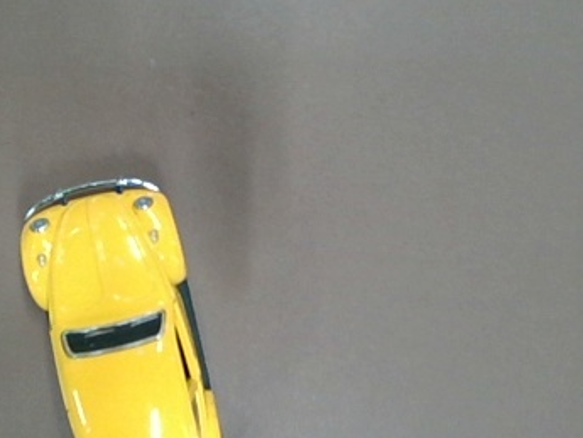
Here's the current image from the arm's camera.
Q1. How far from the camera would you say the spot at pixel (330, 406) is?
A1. Approximately 22.2 cm

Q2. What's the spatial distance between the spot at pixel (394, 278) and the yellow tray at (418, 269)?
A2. I can't see the yellow tray here.

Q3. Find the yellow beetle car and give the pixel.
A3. (119, 349)

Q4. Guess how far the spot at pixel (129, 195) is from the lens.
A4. Approximately 18.7 cm

